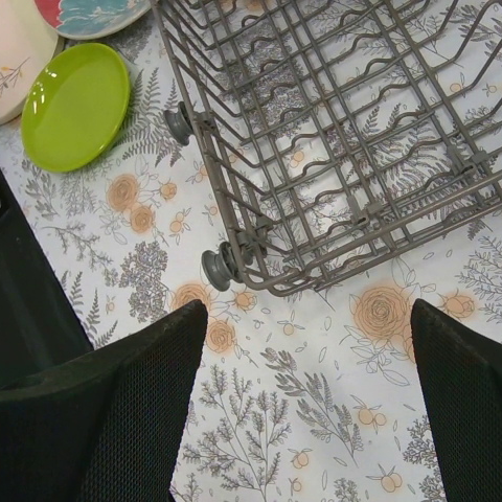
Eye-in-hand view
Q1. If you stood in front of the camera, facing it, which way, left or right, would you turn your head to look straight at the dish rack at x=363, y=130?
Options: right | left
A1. left

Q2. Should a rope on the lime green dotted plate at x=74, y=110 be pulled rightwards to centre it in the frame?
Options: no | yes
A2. yes

